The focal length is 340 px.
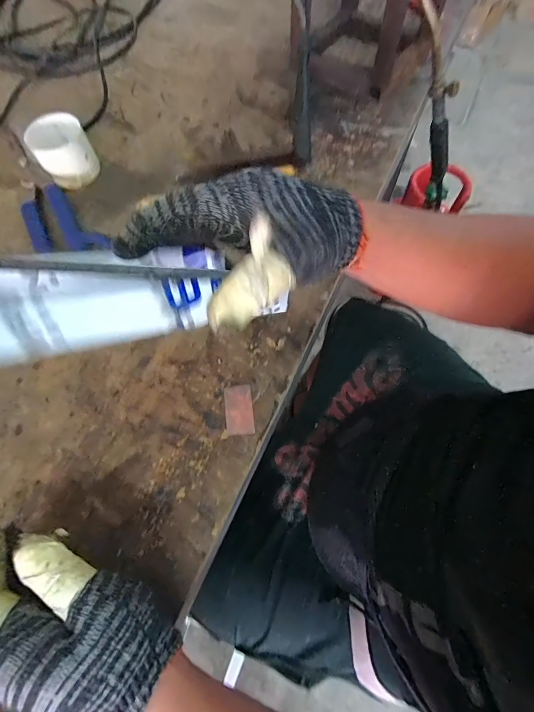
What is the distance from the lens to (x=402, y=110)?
0.47 meters

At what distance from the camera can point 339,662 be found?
0.37 metres

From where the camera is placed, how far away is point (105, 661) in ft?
0.63

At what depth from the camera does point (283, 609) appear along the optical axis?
1.271ft

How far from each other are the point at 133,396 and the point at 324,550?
10.45 inches

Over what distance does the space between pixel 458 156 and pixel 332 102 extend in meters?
1.31

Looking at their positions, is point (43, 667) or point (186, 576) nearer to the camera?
point (43, 667)

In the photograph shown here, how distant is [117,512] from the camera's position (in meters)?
0.29

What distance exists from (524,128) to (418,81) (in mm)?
1580

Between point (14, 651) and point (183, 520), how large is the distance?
0.404 feet

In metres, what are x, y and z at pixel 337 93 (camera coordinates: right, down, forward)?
(0.100, -0.369, 0.484)

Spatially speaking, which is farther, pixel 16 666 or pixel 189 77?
pixel 189 77

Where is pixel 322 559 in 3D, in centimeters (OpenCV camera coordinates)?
(6.2, 22.6, 38.2)

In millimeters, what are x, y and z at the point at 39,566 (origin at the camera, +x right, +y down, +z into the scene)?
(-135, 125, 204)

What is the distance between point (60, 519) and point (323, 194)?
0.32 meters

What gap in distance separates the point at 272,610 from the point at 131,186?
0.54 m

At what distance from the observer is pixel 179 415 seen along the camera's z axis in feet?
1.05

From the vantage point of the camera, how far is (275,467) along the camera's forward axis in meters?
0.49

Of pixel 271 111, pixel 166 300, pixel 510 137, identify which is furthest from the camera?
pixel 510 137

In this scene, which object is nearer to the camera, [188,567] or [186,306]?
[186,306]

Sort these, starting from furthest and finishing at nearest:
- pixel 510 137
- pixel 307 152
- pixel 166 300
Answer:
pixel 510 137
pixel 307 152
pixel 166 300

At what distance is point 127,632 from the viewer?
7.94 inches

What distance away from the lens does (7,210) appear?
42.9 centimetres
